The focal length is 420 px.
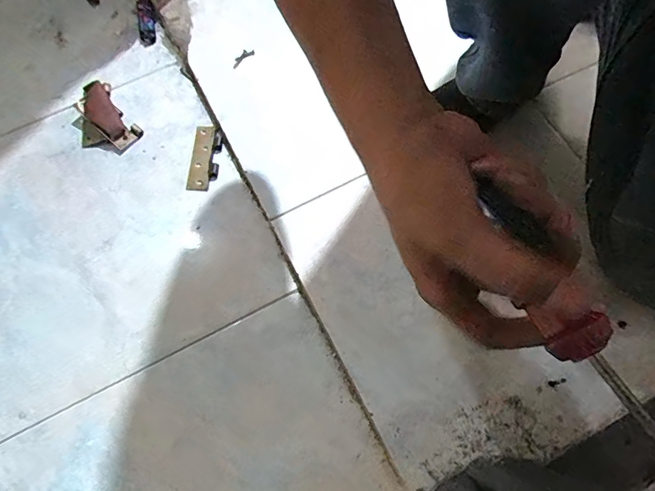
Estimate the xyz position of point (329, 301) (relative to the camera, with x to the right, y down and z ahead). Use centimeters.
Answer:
(0.2, 6.6, 49.8)

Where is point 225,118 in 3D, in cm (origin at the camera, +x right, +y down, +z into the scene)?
(-14.0, -17.4, 57.5)

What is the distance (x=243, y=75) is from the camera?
617mm

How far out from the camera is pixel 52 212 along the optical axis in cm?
56.6

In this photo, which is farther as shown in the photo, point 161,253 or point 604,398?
point 161,253

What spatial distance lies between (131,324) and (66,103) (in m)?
0.351

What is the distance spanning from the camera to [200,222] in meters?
0.549

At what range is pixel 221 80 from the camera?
60.2 centimetres

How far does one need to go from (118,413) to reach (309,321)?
23.8cm

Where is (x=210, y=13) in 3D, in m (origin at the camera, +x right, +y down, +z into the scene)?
(-0.181, -0.359, 0.651)

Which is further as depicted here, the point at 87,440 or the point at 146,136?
the point at 146,136

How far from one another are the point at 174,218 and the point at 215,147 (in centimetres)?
11.4

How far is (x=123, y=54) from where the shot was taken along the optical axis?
0.655m

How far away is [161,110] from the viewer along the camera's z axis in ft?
2.029

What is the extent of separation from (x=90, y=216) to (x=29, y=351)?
7.04 inches

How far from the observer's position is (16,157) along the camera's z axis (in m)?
0.591

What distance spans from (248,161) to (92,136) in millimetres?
227

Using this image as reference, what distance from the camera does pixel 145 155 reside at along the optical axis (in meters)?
0.594

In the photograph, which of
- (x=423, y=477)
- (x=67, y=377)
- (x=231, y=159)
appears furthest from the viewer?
(x=231, y=159)

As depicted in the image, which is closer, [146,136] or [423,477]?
[423,477]

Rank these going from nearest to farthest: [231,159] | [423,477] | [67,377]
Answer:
1. [423,477]
2. [67,377]
3. [231,159]

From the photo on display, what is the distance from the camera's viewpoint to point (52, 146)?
59.3 centimetres

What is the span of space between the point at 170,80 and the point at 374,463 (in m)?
0.601
